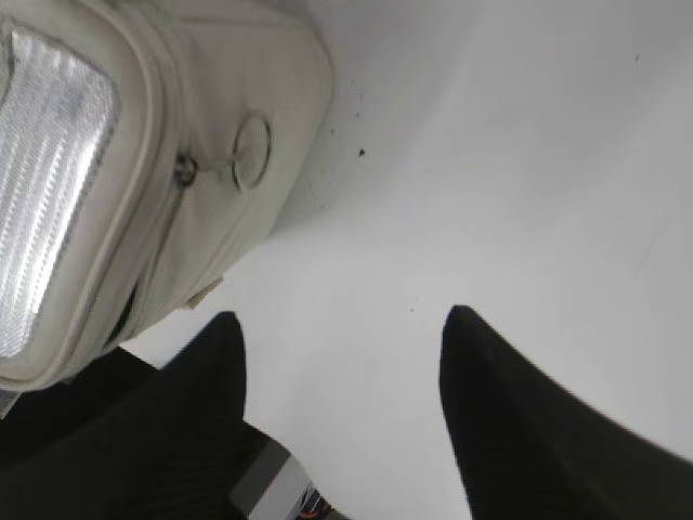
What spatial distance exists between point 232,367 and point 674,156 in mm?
215

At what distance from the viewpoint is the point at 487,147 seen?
25.2 cm

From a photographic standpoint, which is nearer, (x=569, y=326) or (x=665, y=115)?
(x=665, y=115)

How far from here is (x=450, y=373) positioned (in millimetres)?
111

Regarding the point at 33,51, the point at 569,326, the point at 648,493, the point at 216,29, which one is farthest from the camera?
the point at 569,326

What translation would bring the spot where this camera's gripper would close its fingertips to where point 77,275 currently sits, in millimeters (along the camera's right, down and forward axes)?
(-78, -15, 35)

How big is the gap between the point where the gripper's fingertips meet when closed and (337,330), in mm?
188

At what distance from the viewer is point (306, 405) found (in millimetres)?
331

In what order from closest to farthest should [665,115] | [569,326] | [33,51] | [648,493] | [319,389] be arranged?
1. [648,493]
2. [33,51]
3. [665,115]
4. [569,326]
5. [319,389]

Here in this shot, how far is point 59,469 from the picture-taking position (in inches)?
2.55

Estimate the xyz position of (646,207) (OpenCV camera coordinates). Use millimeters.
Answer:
(134, -15, 241)

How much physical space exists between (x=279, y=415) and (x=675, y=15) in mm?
295

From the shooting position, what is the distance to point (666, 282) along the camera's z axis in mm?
248

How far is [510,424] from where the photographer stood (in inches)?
3.07

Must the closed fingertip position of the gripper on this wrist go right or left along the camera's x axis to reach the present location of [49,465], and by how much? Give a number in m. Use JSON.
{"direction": "left", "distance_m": 0.036}

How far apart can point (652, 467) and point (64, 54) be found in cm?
15.4

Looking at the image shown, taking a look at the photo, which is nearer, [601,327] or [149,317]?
[149,317]

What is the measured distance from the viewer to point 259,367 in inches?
13.08

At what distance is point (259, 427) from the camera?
1.142ft

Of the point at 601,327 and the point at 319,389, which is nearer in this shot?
the point at 601,327

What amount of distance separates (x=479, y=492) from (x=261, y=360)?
248 mm

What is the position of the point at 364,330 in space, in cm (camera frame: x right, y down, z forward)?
(0.9, 5.2, 30.2)

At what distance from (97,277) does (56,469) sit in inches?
4.00

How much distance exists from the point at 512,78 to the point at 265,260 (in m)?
0.162

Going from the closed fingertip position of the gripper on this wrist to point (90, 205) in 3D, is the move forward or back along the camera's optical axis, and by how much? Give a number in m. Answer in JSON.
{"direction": "forward", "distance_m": 0.027}

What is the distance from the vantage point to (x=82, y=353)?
172mm

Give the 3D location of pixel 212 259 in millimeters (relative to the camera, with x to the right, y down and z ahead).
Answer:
(-55, 8, 216)
